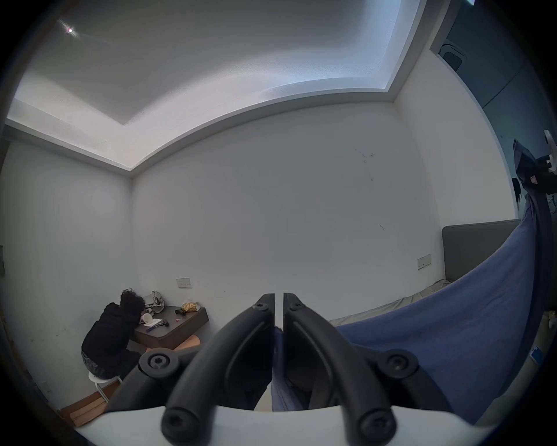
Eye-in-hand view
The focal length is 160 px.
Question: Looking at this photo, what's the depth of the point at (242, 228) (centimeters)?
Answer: approx. 129.3 cm

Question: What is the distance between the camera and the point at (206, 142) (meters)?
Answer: approx. 1.409 m

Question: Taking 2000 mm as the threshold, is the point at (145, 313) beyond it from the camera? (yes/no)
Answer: no

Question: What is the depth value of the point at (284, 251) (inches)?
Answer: approx. 48.7 in

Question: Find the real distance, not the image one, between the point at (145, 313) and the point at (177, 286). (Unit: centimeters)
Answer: approx. 44.2 cm

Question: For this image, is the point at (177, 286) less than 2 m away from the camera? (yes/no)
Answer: yes

